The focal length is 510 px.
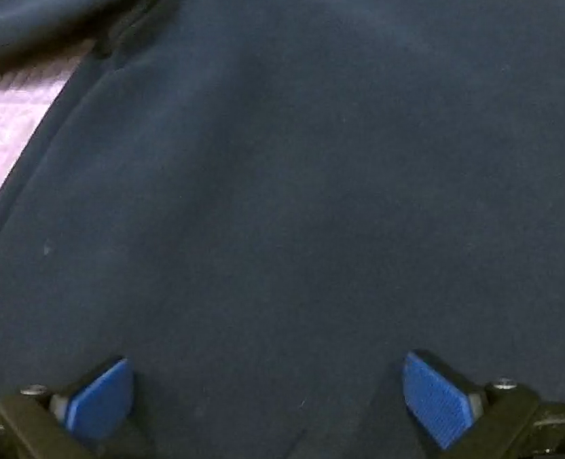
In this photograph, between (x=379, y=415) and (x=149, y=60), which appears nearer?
(x=379, y=415)

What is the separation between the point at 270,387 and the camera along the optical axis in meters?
0.129

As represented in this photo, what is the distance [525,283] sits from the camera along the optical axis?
5.77 inches

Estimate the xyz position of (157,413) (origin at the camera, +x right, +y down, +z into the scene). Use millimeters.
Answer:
(-33, 49, 124)

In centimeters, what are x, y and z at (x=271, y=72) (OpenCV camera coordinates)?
(-0.4, -6.5, 20.1)

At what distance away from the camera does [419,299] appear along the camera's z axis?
147 millimetres

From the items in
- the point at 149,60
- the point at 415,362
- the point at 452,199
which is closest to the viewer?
the point at 415,362

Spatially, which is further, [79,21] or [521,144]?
[79,21]

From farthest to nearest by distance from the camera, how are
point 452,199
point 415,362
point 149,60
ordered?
point 149,60
point 452,199
point 415,362

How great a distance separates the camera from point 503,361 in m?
0.129

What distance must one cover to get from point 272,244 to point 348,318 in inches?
1.43

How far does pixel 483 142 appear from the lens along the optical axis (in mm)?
177

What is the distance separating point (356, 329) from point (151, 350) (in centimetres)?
5.8

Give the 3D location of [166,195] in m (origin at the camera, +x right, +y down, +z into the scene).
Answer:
(-0.040, -0.012, 0.172)

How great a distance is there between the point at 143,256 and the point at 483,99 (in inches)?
5.62

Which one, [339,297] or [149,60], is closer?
[339,297]

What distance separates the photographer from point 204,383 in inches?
5.13

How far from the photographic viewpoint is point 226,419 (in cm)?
12.4

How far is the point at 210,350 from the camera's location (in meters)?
0.135

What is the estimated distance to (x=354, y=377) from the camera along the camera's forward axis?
129 millimetres

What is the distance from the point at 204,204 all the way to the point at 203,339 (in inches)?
2.04

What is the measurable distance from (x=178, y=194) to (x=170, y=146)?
2.2 cm

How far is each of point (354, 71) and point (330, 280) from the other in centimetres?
9.4
